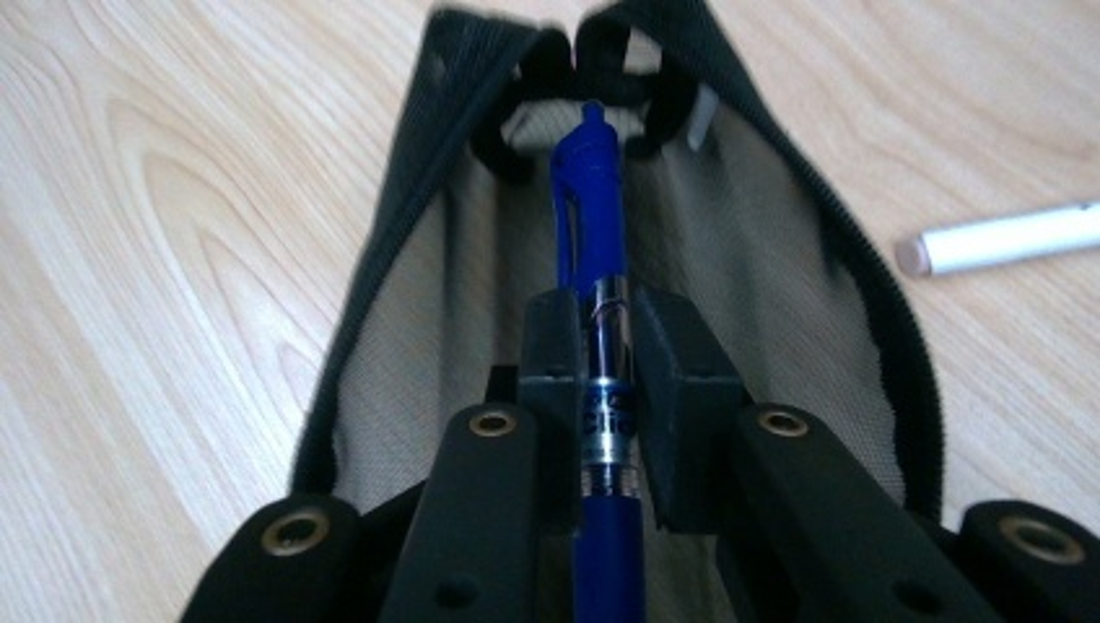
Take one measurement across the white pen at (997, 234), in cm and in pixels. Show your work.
True size ≈ 1.2 cm
Edge pixels: (995, 218), (1003, 261)
Size in pixels = √((1003 - 995)² + (261 - 218)²) = 44 px
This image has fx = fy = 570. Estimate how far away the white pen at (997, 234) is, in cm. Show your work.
Distance = focal length × true size / size in pixels = 570 × 1.2 / 44 = 15.5 cm
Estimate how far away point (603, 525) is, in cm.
9.2
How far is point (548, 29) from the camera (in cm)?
12.2
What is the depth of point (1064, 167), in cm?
16.9
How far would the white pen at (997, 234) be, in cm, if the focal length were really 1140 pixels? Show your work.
Distance = focal length × true size / size in pixels = 1140 × 1.2 / 44 = 31.1 cm
